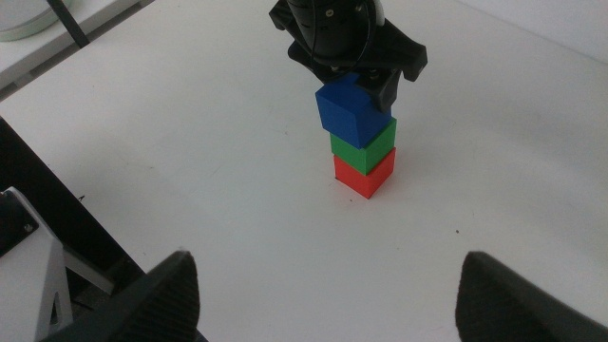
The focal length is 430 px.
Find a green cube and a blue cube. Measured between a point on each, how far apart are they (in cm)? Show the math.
Green cube: pixel (362, 158), depth ≈ 43.8 cm
Blue cube: pixel (353, 120), depth ≈ 37.8 cm
Gap in the image plane ≈ 3.6 cm
Depth gap = 43.8 - 37.8 = 6.0 cm
Distance = √(gap in the image plane² + depth gap²) = √(3.6² + 6.0²) = 7.0 cm
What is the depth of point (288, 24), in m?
0.348
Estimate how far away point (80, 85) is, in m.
0.647
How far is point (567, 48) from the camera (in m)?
0.607
